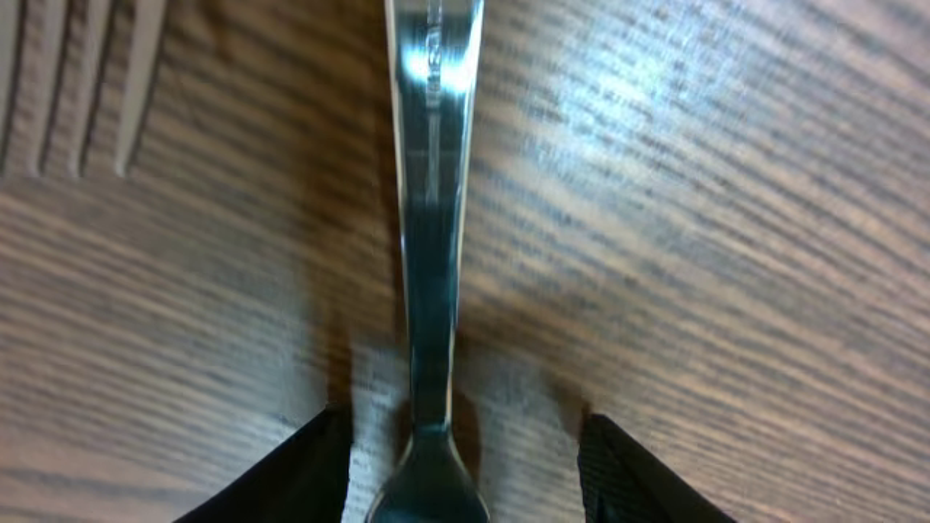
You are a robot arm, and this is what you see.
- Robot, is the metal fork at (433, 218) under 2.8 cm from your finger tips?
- No.
